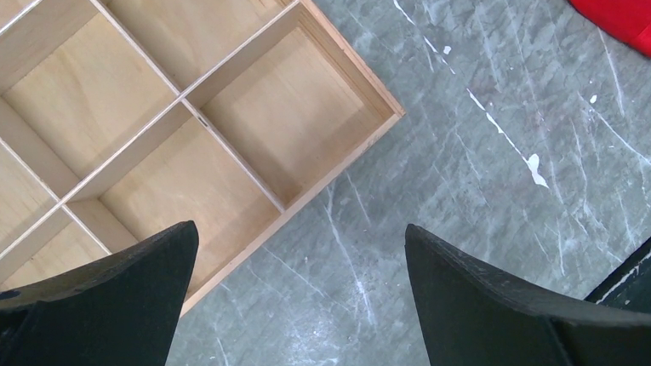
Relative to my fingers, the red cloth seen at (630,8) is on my right.
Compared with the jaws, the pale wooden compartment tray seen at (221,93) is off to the left.
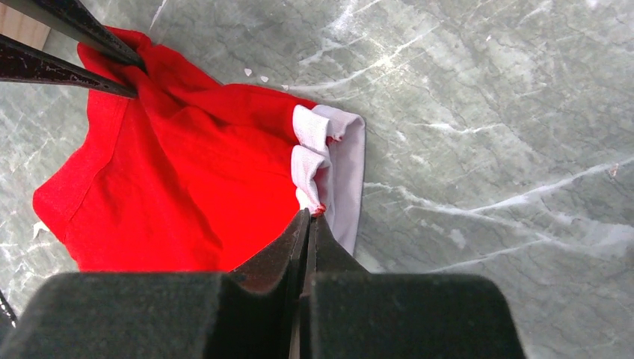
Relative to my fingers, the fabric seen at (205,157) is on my left.
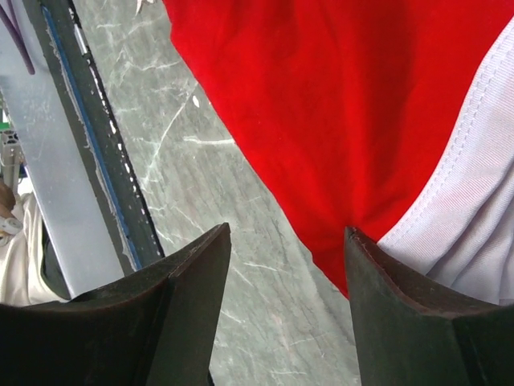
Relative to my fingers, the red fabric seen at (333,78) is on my right.
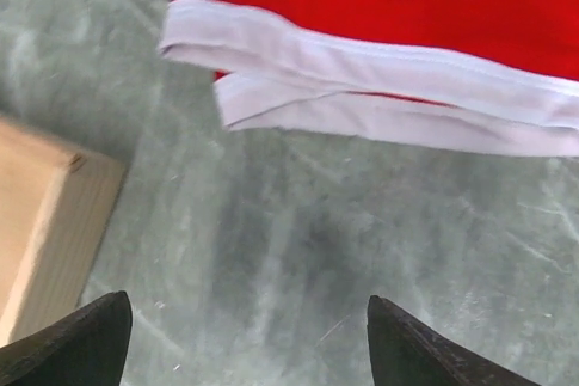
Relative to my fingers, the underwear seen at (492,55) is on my right.
